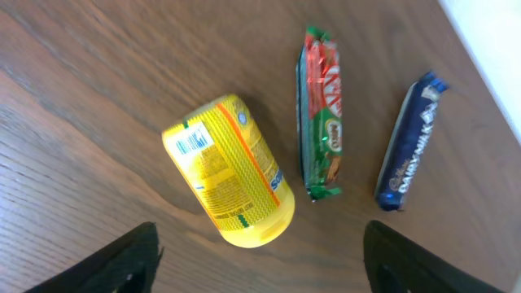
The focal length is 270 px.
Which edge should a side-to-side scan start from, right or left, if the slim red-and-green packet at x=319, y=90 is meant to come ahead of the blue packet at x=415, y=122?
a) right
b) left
b
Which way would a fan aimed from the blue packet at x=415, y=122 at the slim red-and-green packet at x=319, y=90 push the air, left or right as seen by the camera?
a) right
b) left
b
